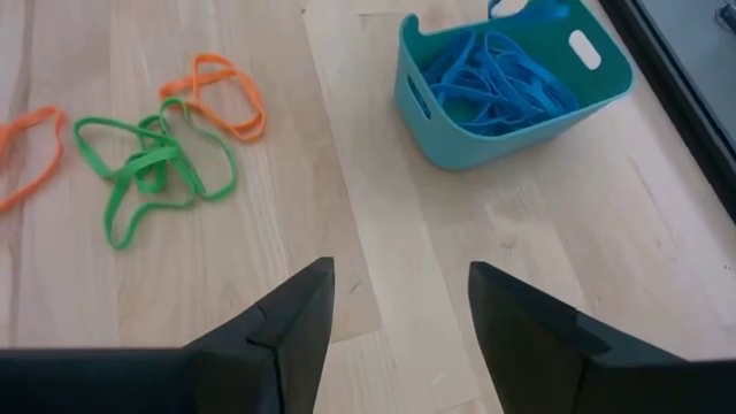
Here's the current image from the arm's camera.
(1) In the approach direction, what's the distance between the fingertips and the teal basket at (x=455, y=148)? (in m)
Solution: 0.132m
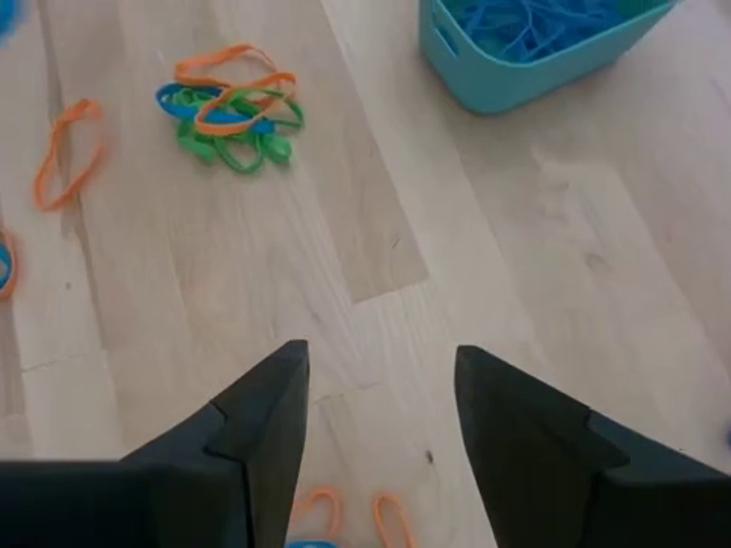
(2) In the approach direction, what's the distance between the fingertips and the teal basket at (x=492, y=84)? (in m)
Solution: 0.209m
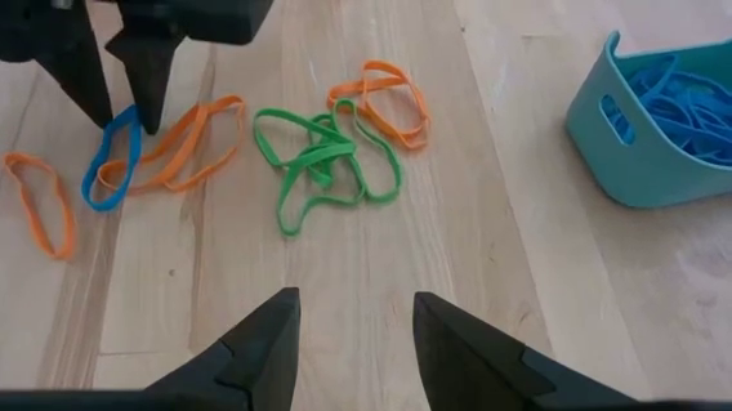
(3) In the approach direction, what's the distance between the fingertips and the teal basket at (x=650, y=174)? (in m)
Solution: 0.129m
